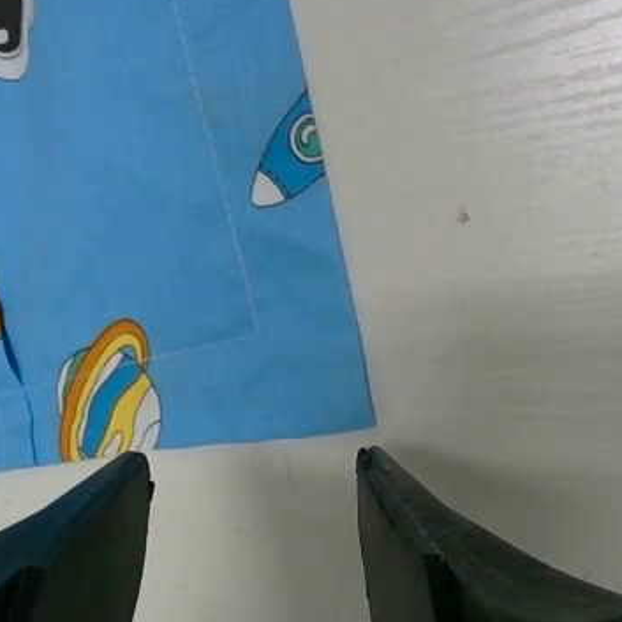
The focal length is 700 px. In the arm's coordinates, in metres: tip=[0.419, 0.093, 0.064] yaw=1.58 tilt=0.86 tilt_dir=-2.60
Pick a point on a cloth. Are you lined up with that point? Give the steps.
Cloth: at (23, 228)
Spot straight below the gripper: (323, 430)
Offset right in the image ≈ -0.100 m
Offset up in the image ≈ 0.053 m
Image right, in the arm's axes = (cos(yaw), sin(yaw)) = (cos(1.58), sin(1.58)) = (-0.009, 1.000)
Image up, in the arm's axes = (-sin(yaw), cos(yaw)) = (-1.000, -0.009)
Move = offset right · image right + offset up · image up = -0.100 · (-0.009, 1.000) + 0.053 · (-1.000, -0.009) = (-0.052, -0.100) m
New position = tip + move = (0.419, 0.093) + (-0.052, -0.100) = (0.367, -0.007) m
Length of the move = √((-0.052)² + (-0.100)²) = 0.113 m
Lined up (within 0.02 m)? 0.113 ≥ 0.02, so no
